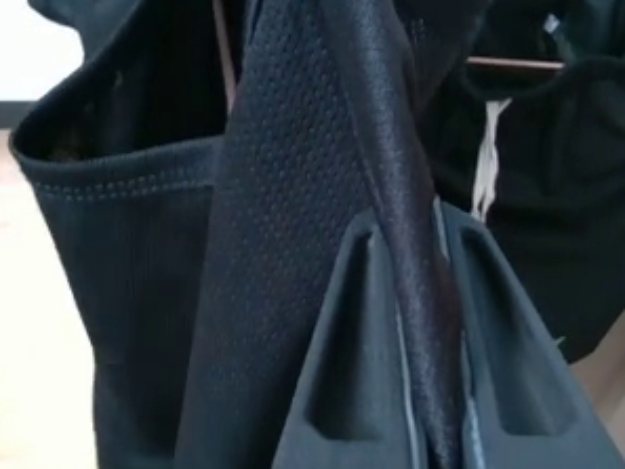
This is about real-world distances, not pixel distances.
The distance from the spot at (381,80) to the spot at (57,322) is 53.5 inches.
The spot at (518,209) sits 23.8 inches from the camera.
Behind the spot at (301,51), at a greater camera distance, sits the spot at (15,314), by 48.6 inches.
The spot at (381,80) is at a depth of 4.3 inches.
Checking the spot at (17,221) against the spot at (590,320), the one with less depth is the spot at (590,320).
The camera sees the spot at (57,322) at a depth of 53.3 inches.
